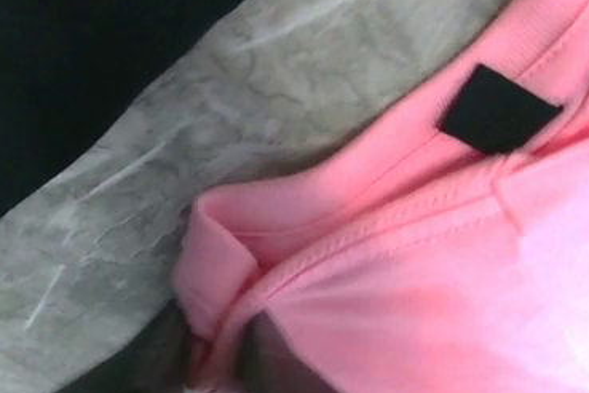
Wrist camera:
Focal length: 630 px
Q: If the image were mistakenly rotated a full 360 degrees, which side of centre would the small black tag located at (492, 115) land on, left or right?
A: Right
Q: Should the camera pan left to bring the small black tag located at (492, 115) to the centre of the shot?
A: No
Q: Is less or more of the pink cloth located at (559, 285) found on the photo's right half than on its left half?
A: More
